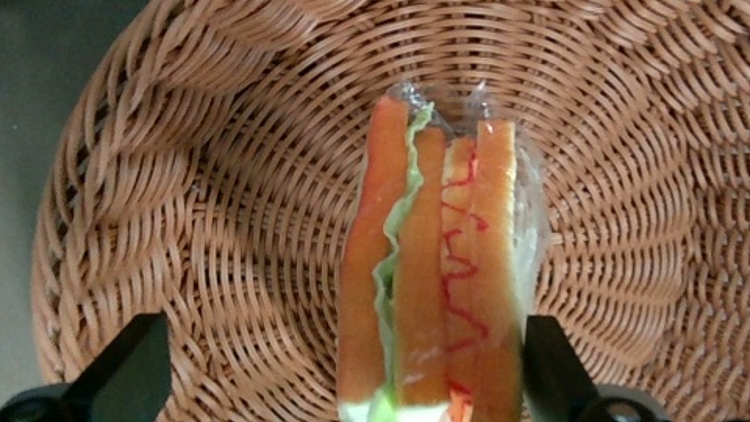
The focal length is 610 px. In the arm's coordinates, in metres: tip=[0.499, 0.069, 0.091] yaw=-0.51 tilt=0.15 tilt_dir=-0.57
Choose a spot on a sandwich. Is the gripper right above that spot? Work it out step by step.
Sandwich: pixel (439, 268)
Where the gripper would land: (351, 328)
Gap right in the picture ≈ 0.022 m
Gap up in the picture ≈ 0.017 m
Picture right, in the arm's axes = (cos(yaw), sin(yaw)) = (cos(-0.51), sin(-0.51)) = (0.873, -0.488)
Picture up, in the arm's axes = (-sin(yaw), cos(yaw)) = (0.488, 0.873)
Move = gap right * picture right + gap up * picture up = 0.022 * (0.873, -0.488) + 0.017 * (0.488, 0.873) = (0.028, 0.004) m
Goal = tip + move = (0.499, 0.069) + (0.028, 0.004) = (0.527, 0.073) m
Length of the move = sqrt(0.028^2 + 0.004^2) = 0.028 m
Lined up (within 0.02 m)? 0.028 >= 0.02, so no
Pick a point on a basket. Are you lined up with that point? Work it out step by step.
Basket: pixel (205, 111)
Where the gripper would land: (351, 328)
Gap right in the picture ≈ -0.045 m
Gap up in the picture ≈ 0.052 m
Picture right, in the arm's axes = (cos(yaw), sin(yaw)) = (cos(-0.51), sin(-0.51)) = (0.873, -0.488)
Picture up, in the arm's axes = (-sin(yaw), cos(yaw)) = (0.488, 0.873)
Move = gap right * picture right + gap up * picture up = -0.045 * (0.873, -0.488) + 0.052 * (0.488, 0.873) = (-0.014, 0.067) m
Goal = tip + move = (0.499, 0.069) + (-0.014, 0.067) = (0.485, 0.136) m
Length of the move = sqrt((-0.014)^2 + 0.067^2) = 0.068 m
Lined up (within 0.02 m)? 0.068 >= 0.02, so no
